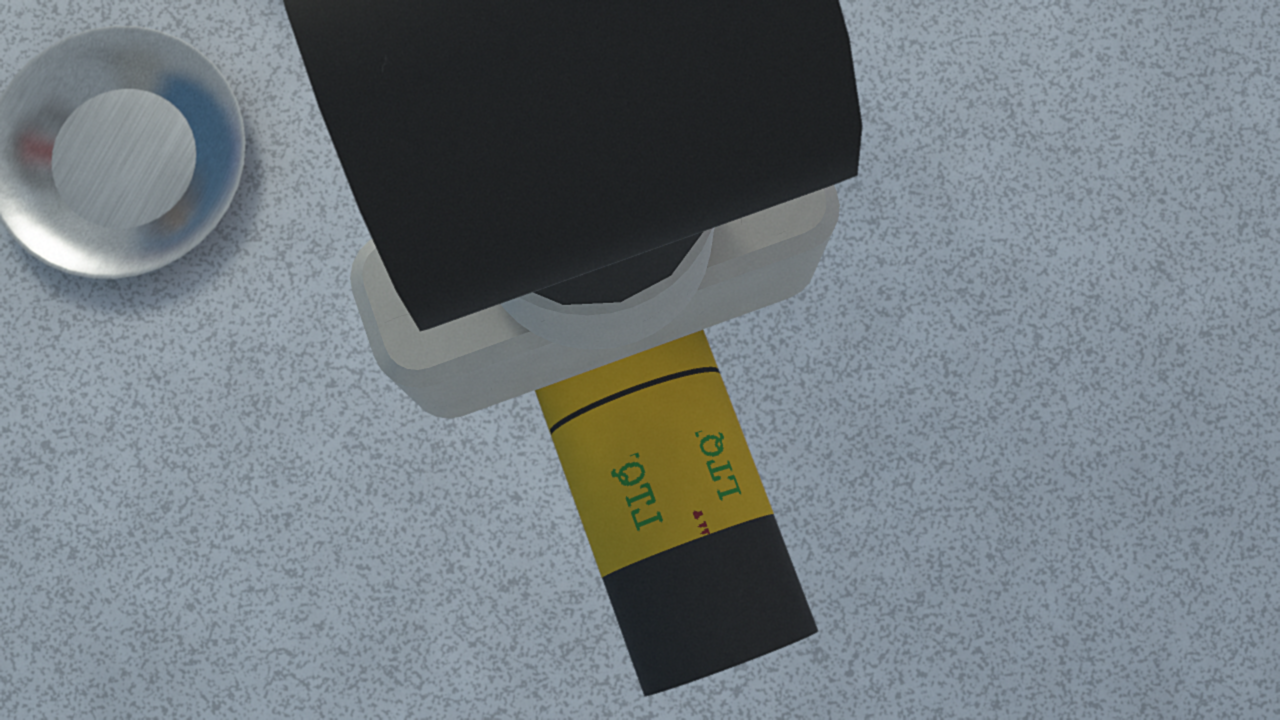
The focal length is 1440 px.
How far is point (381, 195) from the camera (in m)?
0.216
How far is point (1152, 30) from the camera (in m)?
0.859
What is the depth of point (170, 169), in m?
0.848
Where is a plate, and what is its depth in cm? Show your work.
Position in the image: (117, 152)
Edges: (122, 26), (122, 277)
Apparent size = 277 - 26 = 251 px
Real size ≈ 15.1 cm
Depth = focal length × real size / apparent size = 1440 × 15.1 / 251 = 86.6 cm
